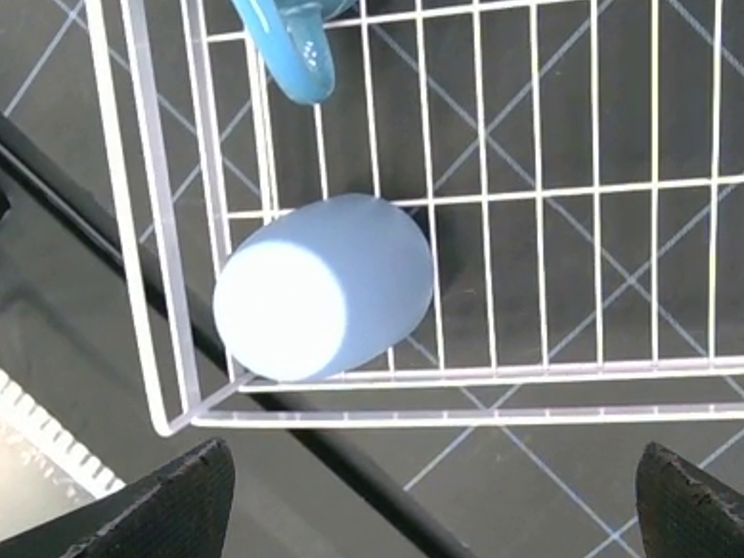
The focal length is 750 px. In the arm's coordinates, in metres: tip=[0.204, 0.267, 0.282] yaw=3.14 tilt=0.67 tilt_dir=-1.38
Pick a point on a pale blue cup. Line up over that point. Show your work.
Pale blue cup: at (331, 285)
Spot straight below the gripper: (515, 288)
Offset right in the image ≈ -0.056 m
Offset up in the image ≈ 0.018 m
Image right, in the arm's axes = (cos(yaw), sin(yaw)) = (cos(3.14), sin(3.14)) = (-1.000, 0.002)
Image up, in the arm's axes = (-sin(yaw), cos(yaw)) = (-0.002, -1.000)
Move = offset right × image right + offset up × image up = -0.056 × (-1.000, 0.002) + 0.018 × (-0.002, -1.000) = (0.056, -0.018) m
Goal = tip + move = (0.204, 0.267) + (0.056, -0.018) = (0.260, 0.249) m
Distance to move = √(0.056² + (-0.018)²) = 0.059 m
Lined up to begin with (within 0.02 m)? 0.059 ≥ 0.02, so no
